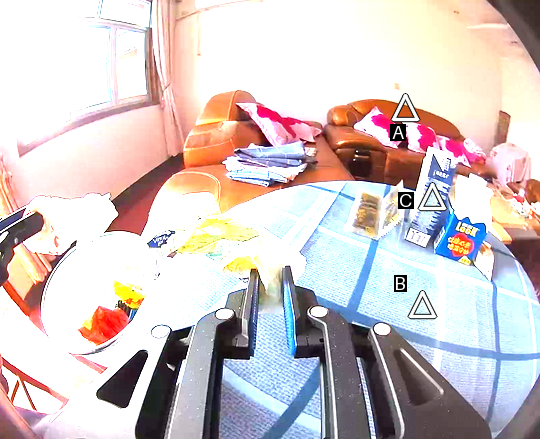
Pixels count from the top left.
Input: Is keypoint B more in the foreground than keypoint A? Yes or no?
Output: Yes.
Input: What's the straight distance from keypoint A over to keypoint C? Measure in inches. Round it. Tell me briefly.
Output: Estimated: 101 inches.
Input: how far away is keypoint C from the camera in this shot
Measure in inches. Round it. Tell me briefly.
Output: About 8 inches.
